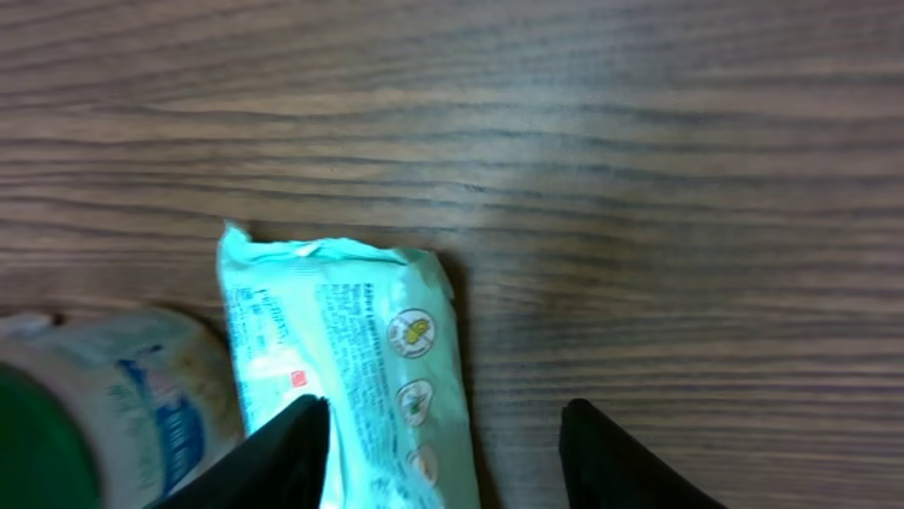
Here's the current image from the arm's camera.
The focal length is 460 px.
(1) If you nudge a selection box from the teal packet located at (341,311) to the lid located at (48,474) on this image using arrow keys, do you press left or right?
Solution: left
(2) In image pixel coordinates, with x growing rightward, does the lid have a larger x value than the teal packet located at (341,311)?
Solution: no
